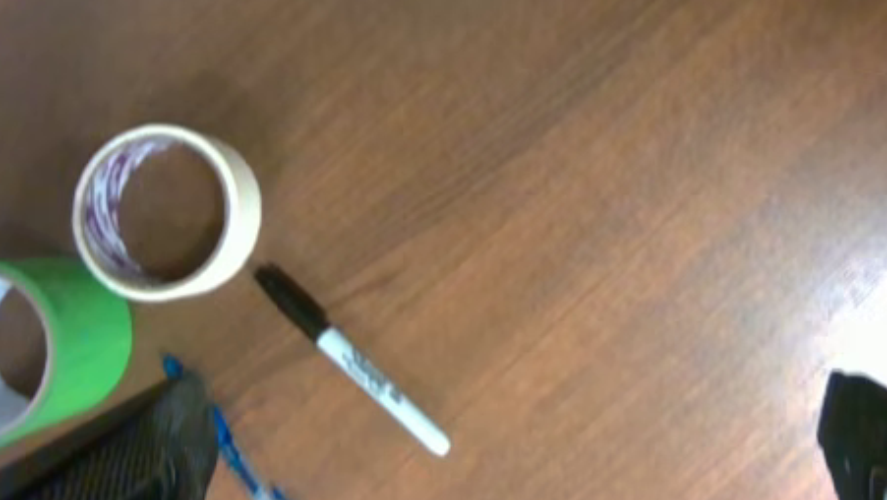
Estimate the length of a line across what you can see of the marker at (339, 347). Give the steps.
Actual span ≈ 13.7 cm
Edge pixels: (261, 269), (445, 454)
Span in the image = √((445 - 261)² + (454 - 269)²) = 261 px
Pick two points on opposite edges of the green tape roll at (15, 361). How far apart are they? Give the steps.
Actual span ≈ 8.2 cm
Edge pixels: (15, 262), (15, 439)
Span in the image = 439 - 262 = 177 px
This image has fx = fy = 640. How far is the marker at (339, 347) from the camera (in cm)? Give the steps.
Distance = focal length × actual span / span in the image = 640 × 13.7 / 261 = 33.6 cm
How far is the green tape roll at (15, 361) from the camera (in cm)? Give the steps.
Distance = focal length × actual span / span in the image = 640 × 8.2 / 177 = 29.6 cm
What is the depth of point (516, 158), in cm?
34.0
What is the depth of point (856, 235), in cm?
32.5
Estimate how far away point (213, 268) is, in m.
0.323
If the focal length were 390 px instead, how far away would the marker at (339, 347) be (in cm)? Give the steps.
Distance = focal length × actual span / span in the image = 390 × 13.7 / 261 = 20.5 cm
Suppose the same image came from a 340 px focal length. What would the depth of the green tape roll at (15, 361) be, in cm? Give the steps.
Distance = focal length × actual span / span in the image = 340 × 8.2 / 177 = 15.8 cm
